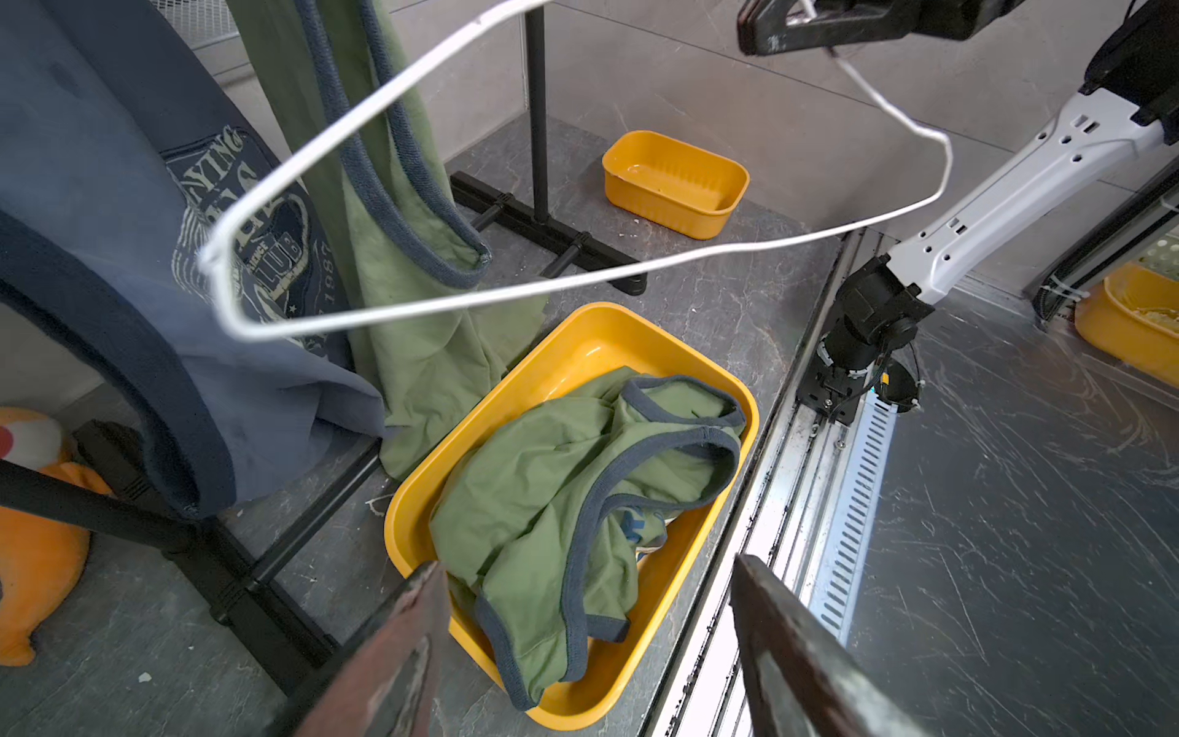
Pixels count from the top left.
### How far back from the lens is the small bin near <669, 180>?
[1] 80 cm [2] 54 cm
[1]

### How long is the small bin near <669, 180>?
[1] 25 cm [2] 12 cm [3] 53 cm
[1]

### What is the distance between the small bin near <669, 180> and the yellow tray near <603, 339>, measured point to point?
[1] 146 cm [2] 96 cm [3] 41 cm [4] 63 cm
[3]

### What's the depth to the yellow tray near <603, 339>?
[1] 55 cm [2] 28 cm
[1]

